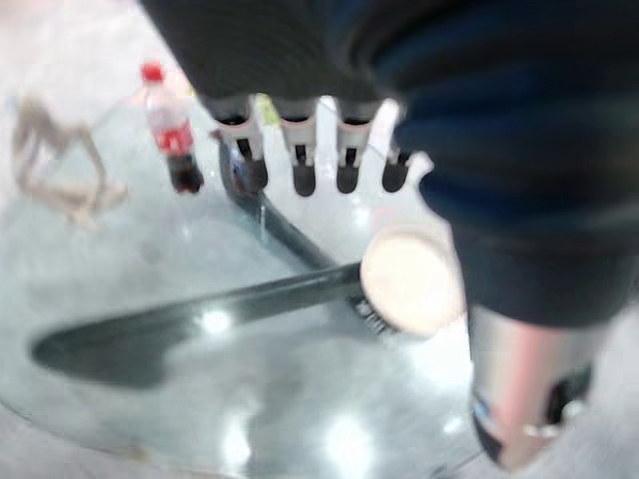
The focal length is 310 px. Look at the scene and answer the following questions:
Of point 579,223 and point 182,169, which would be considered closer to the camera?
point 579,223

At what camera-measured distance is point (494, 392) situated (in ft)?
0.200

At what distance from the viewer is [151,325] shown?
0.447 metres

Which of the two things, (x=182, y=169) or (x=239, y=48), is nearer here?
(x=239, y=48)

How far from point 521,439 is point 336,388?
412 mm

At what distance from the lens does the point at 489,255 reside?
0.174 ft

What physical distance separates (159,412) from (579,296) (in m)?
0.463

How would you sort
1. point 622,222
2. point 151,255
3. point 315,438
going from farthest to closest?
point 151,255 > point 315,438 > point 622,222

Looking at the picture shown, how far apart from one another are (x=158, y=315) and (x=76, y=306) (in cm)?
11.7

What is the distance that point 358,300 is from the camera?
518 mm

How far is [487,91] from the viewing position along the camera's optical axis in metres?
0.054

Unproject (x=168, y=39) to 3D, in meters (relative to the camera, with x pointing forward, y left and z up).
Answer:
(0.057, 0.029, 0.040)

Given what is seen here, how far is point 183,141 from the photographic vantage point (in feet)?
1.583

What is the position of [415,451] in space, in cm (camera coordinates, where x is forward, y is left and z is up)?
(42.3, -12.1, -25.9)

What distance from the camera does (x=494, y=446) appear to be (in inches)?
2.68

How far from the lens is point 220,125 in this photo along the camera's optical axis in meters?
0.114

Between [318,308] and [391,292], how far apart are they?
0.122 metres
